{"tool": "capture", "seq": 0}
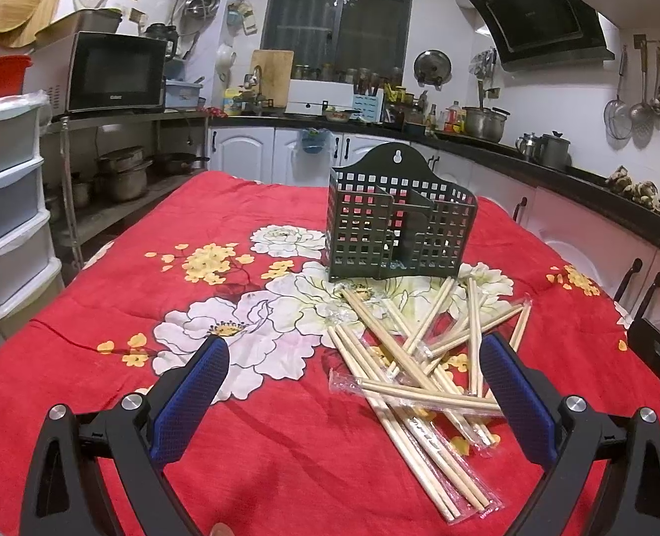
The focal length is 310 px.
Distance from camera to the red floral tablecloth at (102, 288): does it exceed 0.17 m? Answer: yes
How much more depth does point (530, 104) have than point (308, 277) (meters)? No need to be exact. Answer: 0.90 m
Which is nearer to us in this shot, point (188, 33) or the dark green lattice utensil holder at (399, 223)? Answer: the dark green lattice utensil holder at (399, 223)
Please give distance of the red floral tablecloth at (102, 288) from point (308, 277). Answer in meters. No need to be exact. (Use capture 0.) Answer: 0.25 m
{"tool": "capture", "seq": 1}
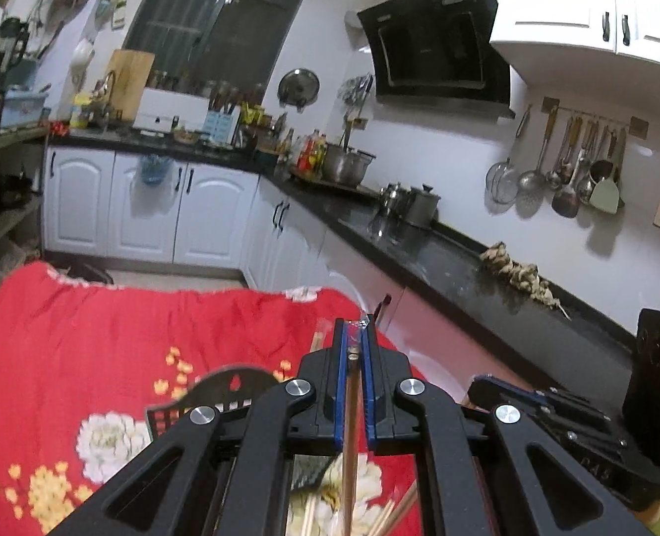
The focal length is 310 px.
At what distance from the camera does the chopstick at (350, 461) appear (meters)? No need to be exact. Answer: 0.12 m
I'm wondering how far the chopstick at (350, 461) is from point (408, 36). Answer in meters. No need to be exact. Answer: 1.59 m
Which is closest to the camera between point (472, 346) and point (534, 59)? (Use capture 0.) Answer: point (472, 346)
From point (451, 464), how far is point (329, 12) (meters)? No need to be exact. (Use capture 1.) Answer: 2.62 m
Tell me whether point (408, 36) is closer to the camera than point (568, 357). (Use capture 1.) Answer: no
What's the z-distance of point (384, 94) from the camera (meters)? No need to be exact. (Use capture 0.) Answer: 2.05 m
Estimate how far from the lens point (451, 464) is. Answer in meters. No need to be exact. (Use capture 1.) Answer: 0.05 m
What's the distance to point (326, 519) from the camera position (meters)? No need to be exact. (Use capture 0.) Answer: 0.12 m
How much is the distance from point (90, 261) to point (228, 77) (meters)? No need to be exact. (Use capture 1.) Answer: 1.54 m
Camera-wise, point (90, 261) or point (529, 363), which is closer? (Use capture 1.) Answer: point (529, 363)
